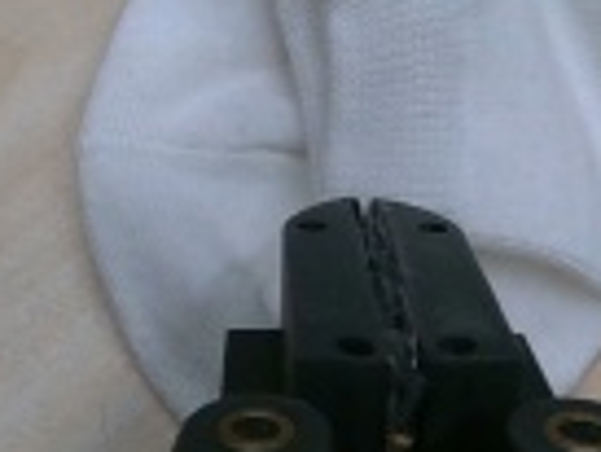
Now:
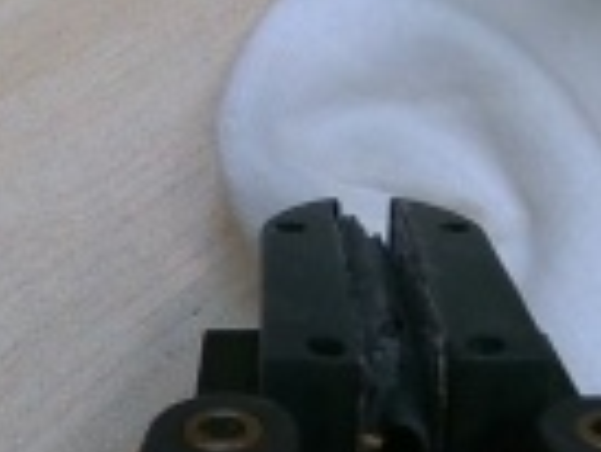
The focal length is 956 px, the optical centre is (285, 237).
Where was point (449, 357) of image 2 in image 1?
on the gripper
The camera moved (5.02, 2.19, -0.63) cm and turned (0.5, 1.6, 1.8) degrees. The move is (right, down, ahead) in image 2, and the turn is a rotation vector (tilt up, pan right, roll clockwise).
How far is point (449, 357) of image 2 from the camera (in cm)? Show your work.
In image 1: it moves with the camera, so can't triangulate
Depth by eye ≈ 7.3 cm
